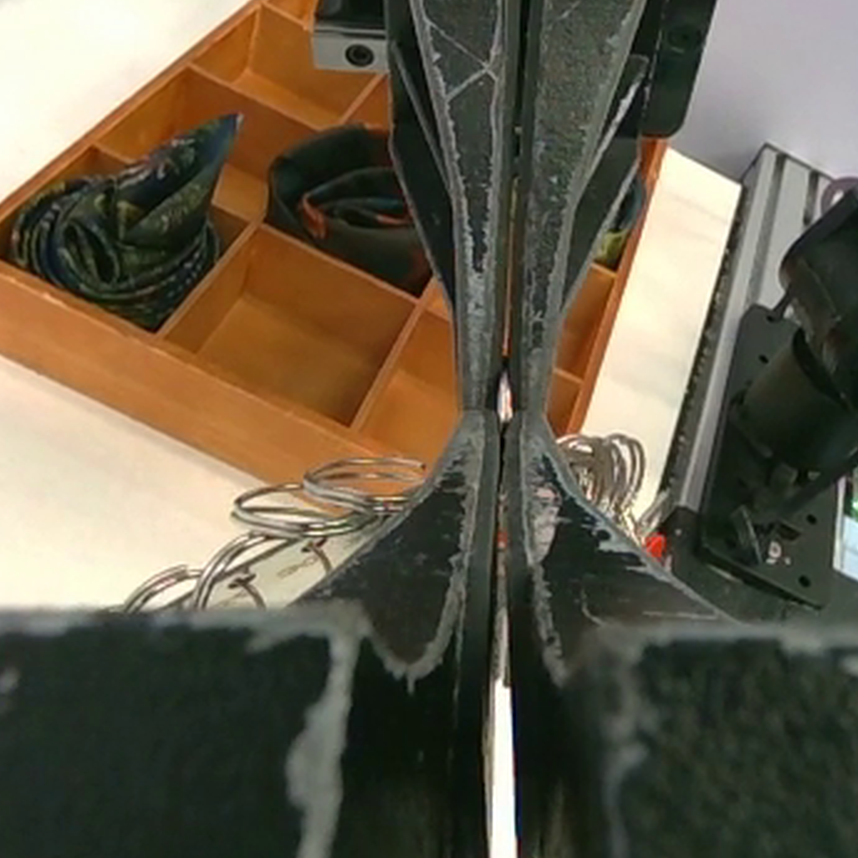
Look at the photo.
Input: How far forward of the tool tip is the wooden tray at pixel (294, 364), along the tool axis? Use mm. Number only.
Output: 186
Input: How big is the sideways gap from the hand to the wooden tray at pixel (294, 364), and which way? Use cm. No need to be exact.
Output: 10 left
